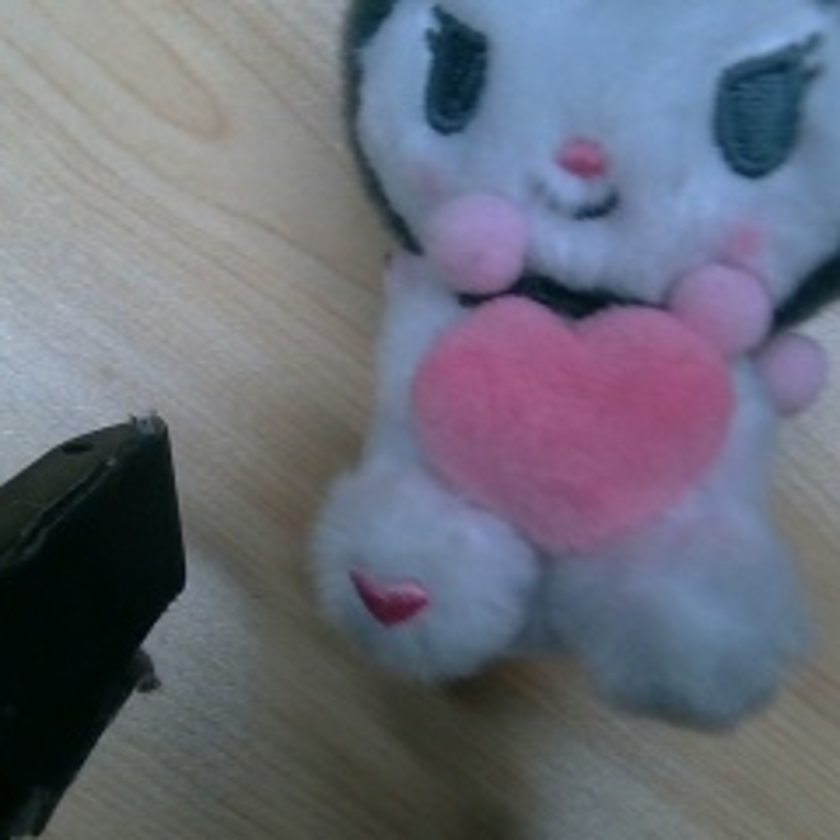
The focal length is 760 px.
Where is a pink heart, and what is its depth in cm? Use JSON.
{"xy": [572, 411], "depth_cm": 7.1}
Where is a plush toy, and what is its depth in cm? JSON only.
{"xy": [656, 166], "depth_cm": 7.3}
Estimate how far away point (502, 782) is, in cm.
12.3
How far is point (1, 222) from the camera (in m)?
0.113
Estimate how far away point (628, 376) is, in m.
0.072
